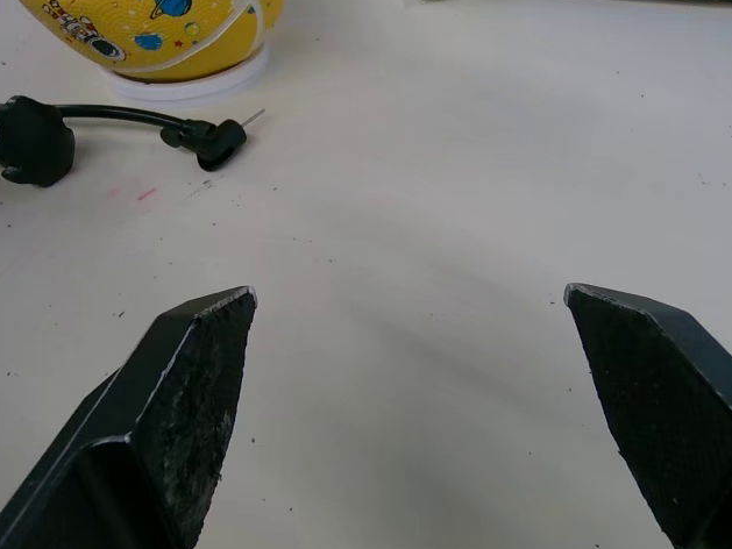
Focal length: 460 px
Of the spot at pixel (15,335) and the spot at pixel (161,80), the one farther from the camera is the spot at pixel (161,80).
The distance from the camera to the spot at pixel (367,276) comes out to 7.6 inches.
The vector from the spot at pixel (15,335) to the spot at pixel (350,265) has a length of 5.4 inches.
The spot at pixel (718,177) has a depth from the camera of 8.9 inches.
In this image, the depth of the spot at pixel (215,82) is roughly 11.8 inches.
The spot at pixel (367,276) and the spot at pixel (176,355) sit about 5.1 inches from each other.
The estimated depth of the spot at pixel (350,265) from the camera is 7.8 inches.
